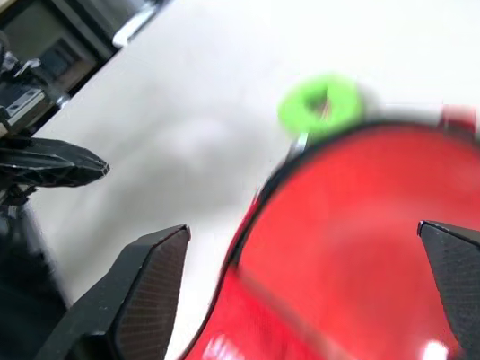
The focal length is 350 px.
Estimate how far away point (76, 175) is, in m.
0.24
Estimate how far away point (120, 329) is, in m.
0.06
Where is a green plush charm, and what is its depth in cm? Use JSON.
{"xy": [326, 105], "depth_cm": 28.7}
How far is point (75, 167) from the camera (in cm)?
23.4
